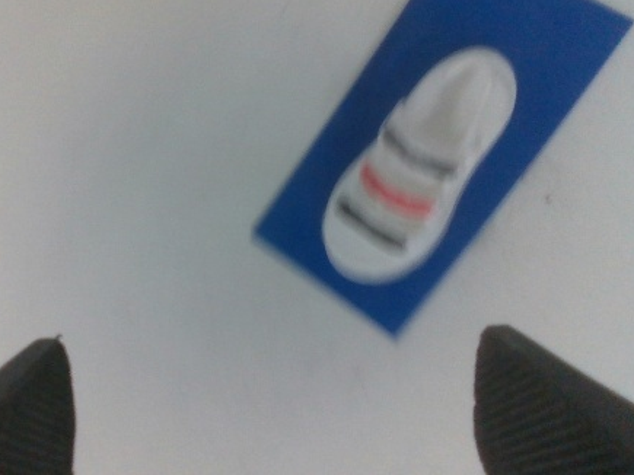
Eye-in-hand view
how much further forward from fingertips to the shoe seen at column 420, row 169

The shoe seen at column 420, row 169: 18.5 centimeters.

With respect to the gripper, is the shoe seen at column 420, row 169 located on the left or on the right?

For the shoe seen at column 420, row 169, it's right.

